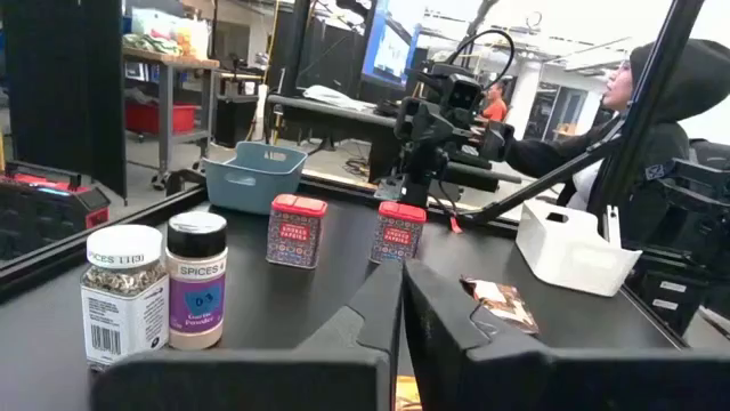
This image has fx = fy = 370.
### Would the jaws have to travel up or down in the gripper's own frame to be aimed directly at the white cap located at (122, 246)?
down

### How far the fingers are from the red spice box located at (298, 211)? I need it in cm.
35 cm

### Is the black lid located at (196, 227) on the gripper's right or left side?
left

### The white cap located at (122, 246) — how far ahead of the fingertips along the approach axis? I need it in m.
0.13 m

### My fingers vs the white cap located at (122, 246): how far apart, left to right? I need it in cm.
18 cm left

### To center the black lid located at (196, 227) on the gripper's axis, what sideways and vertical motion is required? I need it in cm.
14 cm left, 5 cm down

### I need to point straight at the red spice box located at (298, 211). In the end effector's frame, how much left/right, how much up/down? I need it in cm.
10 cm left, 10 cm down

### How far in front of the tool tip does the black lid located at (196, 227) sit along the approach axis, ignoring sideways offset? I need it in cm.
16 cm

